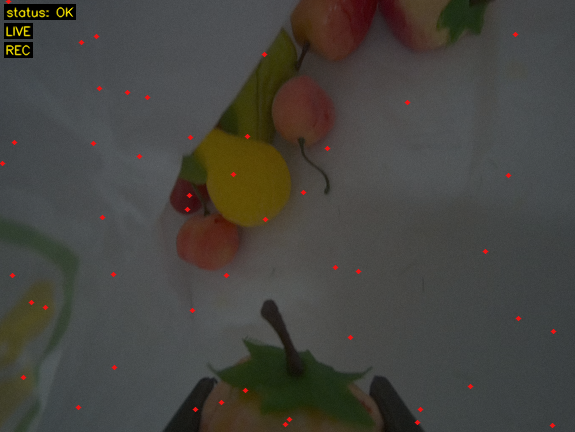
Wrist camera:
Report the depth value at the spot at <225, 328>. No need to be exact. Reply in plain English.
Looks like 20cm.
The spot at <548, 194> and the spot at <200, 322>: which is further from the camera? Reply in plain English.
The spot at <200, 322>, I'd say.
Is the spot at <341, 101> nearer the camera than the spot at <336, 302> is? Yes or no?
No.
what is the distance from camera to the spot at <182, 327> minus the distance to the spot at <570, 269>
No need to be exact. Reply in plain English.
Estimated 8cm.
